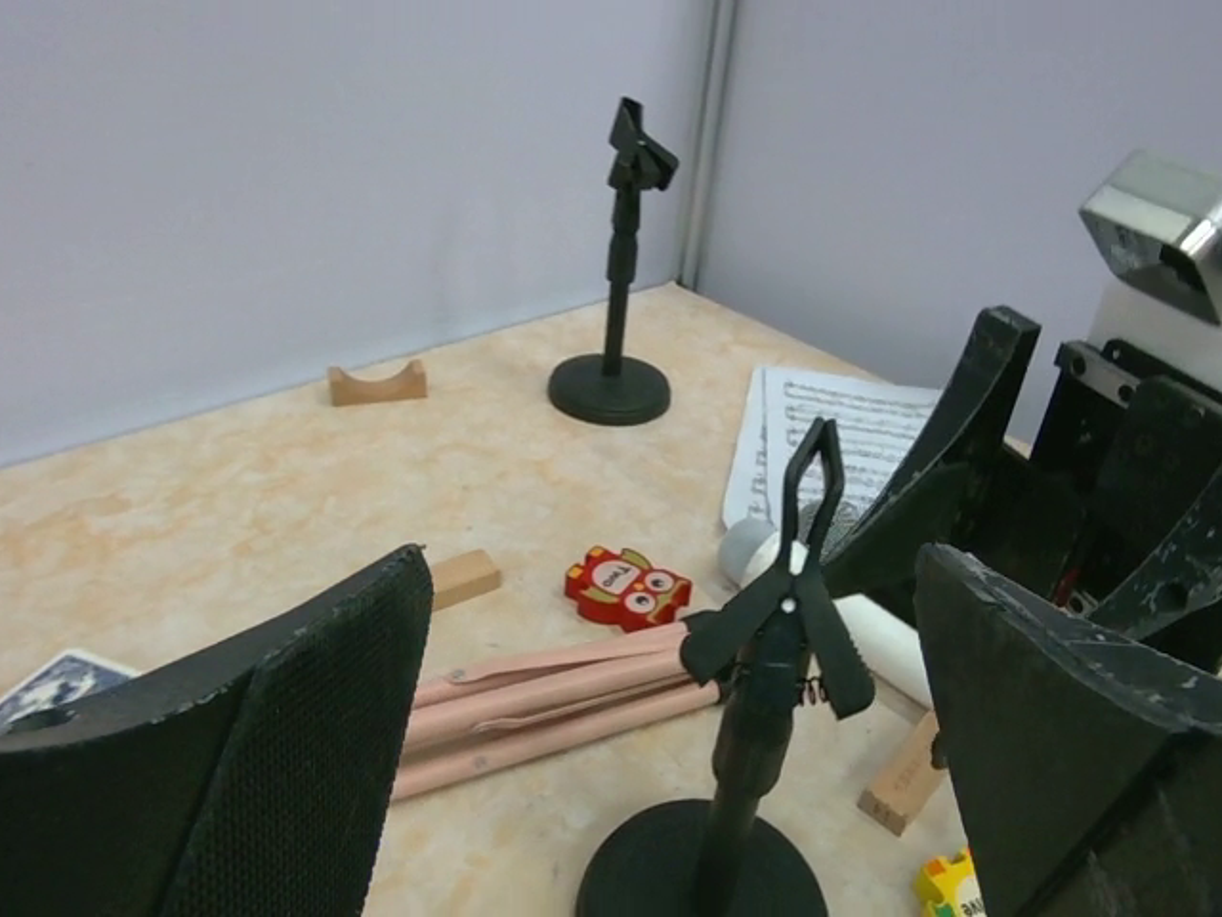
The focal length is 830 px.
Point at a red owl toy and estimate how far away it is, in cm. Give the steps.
Position in the image: (629, 593)
Endpoints: (572, 565), (674, 617)
Size in pixels = √((674 - 572)² + (617 - 565)²) = 114 px
Real size ≈ 7.2 cm
Distance = focal length · real size / size in pixels = 830 · 7.2 / 114 = 52.4 cm
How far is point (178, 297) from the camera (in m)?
0.62
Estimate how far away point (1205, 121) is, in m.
0.64
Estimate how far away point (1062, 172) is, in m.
0.73
